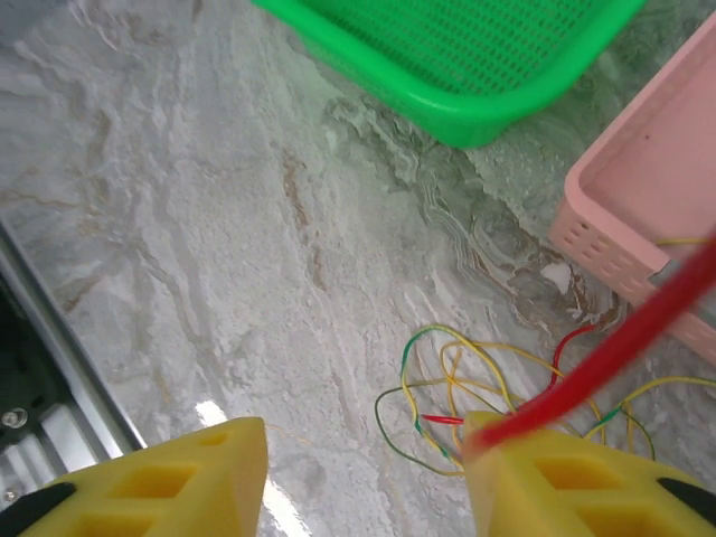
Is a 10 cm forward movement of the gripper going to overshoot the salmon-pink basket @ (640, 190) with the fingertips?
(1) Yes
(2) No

2

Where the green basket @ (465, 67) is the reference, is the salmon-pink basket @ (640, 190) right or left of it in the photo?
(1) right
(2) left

1

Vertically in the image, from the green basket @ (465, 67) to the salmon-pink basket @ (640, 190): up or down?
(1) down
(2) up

1

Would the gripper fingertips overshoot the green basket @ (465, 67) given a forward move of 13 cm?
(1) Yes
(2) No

2

